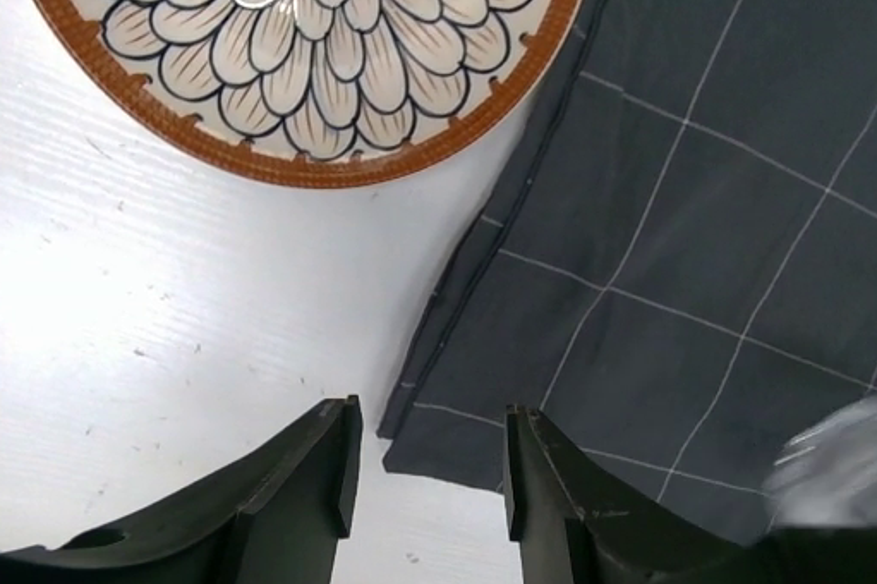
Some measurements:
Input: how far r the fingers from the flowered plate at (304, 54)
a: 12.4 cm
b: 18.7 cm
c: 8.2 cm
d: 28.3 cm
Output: b
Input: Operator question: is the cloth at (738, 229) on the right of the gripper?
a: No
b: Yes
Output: b
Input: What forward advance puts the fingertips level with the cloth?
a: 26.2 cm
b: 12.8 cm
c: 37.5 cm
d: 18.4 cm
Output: d
